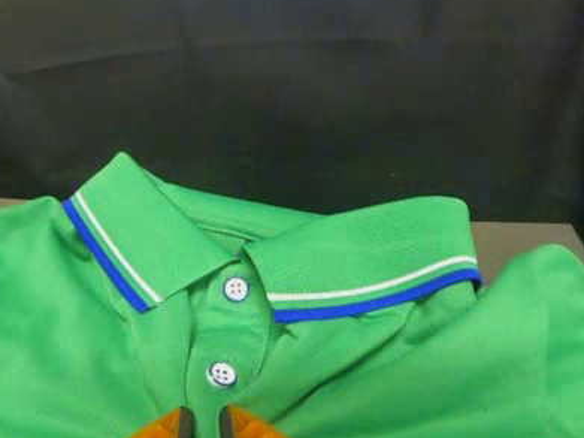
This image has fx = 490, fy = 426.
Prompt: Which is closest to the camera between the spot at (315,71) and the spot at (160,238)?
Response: The spot at (160,238)

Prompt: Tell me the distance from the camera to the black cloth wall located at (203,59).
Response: Around 68.6 cm

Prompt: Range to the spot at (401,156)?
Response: Around 80.4 cm

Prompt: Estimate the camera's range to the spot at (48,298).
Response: Around 20.0 cm

